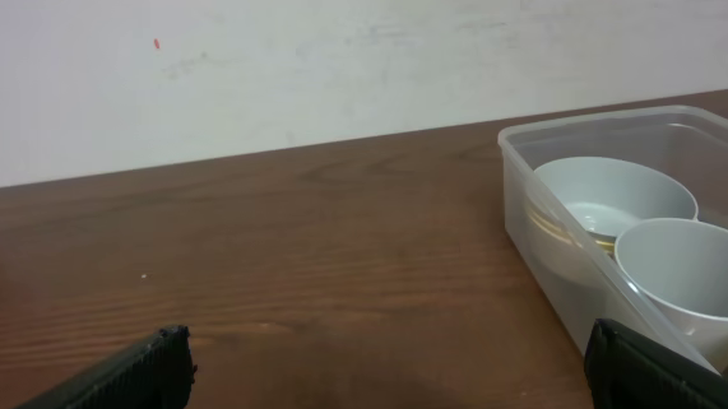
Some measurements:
<question>Approach-axis distance from fingertips to the container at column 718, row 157, please.</question>
<answer>~236mm</answer>
<question>Is the container leftward or rightward of the gripper?</question>
<answer>right</answer>
